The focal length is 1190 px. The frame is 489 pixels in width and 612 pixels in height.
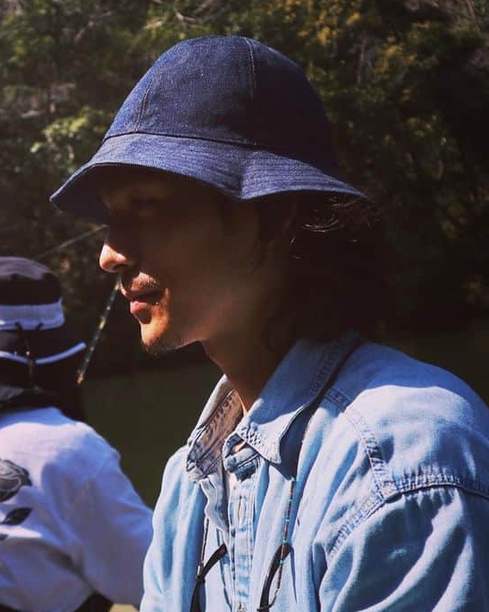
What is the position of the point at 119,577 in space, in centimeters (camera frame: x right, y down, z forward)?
(-19, 42, 186)

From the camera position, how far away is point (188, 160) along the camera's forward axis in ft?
3.05

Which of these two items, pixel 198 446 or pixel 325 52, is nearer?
pixel 198 446

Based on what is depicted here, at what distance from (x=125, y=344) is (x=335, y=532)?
12346 millimetres

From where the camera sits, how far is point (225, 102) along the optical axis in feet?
3.11

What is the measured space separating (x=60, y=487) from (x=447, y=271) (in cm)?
988

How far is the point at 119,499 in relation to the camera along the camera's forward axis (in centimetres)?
187

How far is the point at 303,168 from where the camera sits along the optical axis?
0.94 metres

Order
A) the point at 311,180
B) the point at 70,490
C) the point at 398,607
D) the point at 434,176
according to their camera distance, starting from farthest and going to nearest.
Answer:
the point at 434,176
the point at 70,490
the point at 311,180
the point at 398,607

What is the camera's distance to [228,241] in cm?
99

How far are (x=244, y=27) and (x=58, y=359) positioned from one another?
34.8ft

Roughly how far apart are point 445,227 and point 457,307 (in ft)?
2.86

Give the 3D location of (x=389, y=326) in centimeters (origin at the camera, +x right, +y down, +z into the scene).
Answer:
(14, 2, 112)

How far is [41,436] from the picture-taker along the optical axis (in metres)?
1.84

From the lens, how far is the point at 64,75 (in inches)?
486

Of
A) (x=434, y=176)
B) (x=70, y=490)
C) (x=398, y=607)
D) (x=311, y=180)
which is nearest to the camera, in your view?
(x=398, y=607)

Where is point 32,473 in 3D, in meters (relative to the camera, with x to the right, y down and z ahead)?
(-0.32, 0.25, 1.81)

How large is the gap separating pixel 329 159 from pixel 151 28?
1157 centimetres

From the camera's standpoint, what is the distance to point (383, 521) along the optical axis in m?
0.79

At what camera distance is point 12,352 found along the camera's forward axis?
6.40 feet

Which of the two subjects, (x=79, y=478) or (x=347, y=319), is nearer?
(x=347, y=319)

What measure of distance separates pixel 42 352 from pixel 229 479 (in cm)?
104

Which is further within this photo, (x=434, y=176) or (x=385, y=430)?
(x=434, y=176)
